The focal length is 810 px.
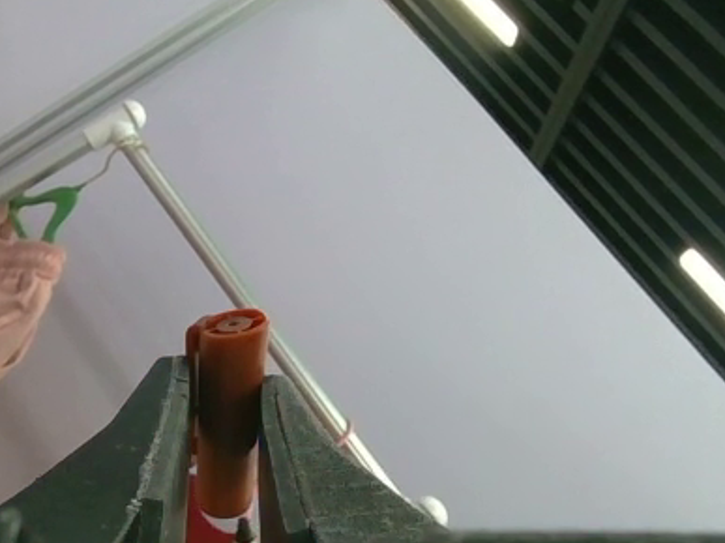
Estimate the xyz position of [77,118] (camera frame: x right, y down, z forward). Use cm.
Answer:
(-36.4, -19.6, 99.2)

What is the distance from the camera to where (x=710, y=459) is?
88.3 centimetres

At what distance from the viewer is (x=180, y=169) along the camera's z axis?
0.987 meters

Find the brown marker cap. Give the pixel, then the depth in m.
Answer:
(225, 401), 0.137 m

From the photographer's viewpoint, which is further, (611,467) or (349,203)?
(349,203)

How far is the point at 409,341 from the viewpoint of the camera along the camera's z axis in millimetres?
920

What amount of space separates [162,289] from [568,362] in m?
0.453

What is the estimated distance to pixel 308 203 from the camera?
3.187 ft

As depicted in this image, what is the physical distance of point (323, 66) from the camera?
1029 millimetres

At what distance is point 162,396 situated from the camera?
11.9 cm

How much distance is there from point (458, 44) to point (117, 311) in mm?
2537

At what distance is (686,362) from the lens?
0.915 meters

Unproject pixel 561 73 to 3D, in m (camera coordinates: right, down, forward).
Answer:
(0.636, -0.651, 2.820)

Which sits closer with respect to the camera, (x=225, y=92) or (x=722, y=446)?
(x=722, y=446)

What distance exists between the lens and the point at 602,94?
2696 millimetres

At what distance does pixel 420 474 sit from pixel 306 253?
27.9cm

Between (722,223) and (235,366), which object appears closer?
(235,366)

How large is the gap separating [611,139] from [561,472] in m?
2.120
